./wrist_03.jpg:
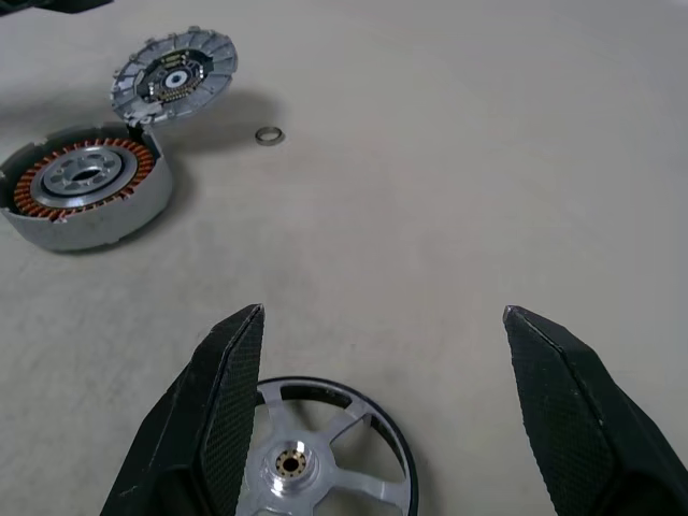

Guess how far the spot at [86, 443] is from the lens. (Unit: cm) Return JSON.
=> {"answer_cm": 15.8}
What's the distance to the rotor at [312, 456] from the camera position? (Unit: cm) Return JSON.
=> {"answer_cm": 13.7}
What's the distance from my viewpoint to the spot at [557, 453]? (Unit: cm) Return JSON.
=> {"answer_cm": 7.8}
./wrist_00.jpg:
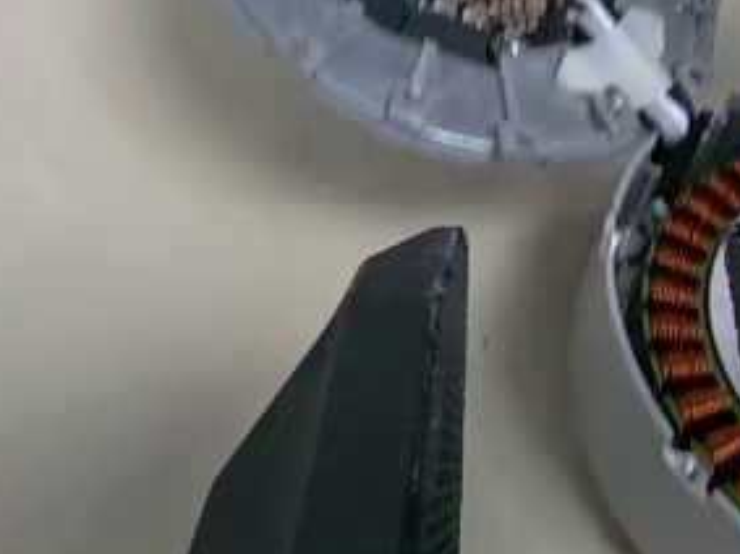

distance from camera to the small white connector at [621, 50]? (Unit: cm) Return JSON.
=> {"answer_cm": 15.6}
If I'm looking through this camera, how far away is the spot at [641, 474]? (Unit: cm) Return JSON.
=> {"answer_cm": 13.0}
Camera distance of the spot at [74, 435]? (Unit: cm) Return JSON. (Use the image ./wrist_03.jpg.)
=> {"answer_cm": 15.9}
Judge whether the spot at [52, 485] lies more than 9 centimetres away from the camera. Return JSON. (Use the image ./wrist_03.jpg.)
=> {"answer": true}
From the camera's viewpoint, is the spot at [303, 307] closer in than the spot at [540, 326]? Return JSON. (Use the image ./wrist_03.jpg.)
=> {"answer": false}
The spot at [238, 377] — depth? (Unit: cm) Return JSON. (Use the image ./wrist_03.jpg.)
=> {"answer_cm": 8.2}
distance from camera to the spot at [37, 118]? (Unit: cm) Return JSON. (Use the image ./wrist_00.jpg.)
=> {"answer_cm": 17.7}
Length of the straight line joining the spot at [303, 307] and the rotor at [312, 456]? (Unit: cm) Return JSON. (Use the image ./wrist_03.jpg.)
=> {"answer_cm": 6.6}
